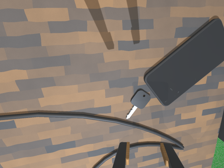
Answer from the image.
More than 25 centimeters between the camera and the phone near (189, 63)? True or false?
false
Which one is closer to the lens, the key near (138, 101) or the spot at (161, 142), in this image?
key near (138, 101)
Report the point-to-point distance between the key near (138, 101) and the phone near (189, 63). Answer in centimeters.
10
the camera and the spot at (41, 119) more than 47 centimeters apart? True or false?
false
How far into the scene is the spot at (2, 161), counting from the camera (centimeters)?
22
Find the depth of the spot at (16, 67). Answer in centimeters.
18
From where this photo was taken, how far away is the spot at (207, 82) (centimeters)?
23
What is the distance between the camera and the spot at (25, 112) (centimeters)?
20
